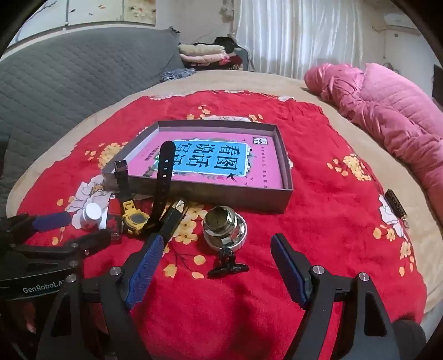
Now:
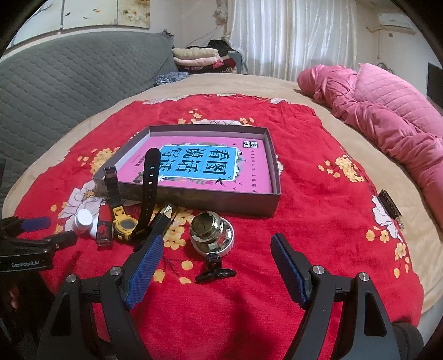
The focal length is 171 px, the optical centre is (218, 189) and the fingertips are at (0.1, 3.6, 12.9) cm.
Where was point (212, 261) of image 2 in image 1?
[225, 255]
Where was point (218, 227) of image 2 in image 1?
[232, 222]
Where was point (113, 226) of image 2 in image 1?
[123, 220]
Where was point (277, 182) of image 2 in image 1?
[288, 178]
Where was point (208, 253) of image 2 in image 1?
[221, 248]
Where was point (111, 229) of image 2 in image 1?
[121, 223]
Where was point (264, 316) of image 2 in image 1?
[275, 312]
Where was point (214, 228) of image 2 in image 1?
[229, 223]
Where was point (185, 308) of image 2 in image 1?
[197, 303]
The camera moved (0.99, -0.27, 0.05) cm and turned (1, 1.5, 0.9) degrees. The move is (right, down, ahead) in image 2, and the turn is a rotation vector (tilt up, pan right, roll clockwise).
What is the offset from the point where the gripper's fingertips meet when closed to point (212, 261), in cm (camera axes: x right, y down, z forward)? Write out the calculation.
Match in image 1: (225, 255)
Lens distortion: small
With the camera's turn undone = (225, 255) rotated by (-1, -1.5, -0.9) degrees = (222, 258)
Parallax in x = 222 − 212 = 10 px
Pixels from centre = 222 − 218 = 4 px
Depth = (focal length × move right − pixels from centre × move ahead) ÷ parallax = (171 × 0.99 − 4 × 0.05) ÷ 10 = (169.29 − 0.2) ÷ 10 = 169.09 ÷ 10 = 16.9 cm
Right of the camera ≈ -0.7 cm
Down from the camera ≈ 7.5 cm
From the fingertips = (right, down, depth) − fingertips = (-0.7, 7.5, 16.9) − (0.1, 3.6, 12.9) = (-0.8, 3.9, 4.0) cm
Between the fingers? no
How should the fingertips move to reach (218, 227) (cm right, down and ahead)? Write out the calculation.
Match in image 1: (232, 222)
Lens distortion: small
With the camera's turn undone = (232, 222) rotated by (-1, -1.5, -0.9) degrees = (228, 225)
Parallax in x = 228 − 218 = 10 px
Pixels from centre = 228 − 218 = 10 px
Depth = (focal length × move right − pixels from centre × move ahead) ÷ parallax = (171 × 0.99 − 10 × 0.05) ÷ 10 = (169.29 − 0.5) ÷ 10 = 168.79 ÷ 10 = 16.9 cm
Right of the camera = (x − centre x) × depth ÷ focal length = (218 − 218) × 16.9 ÷ 171 = 0.0 cm
Down from the camera = (y − centre y) × depth ÷ focal length = (227 − 189) × 16.9 ÷ 171 = 3.8 cm
From the fingertips = (right, down, depth) − fingertips = (0.0, 3.8, 16.9) − (0.1, 3.6, 12.9) = (-0.1, 0.2, 4.0) cm
Between the fingers? no
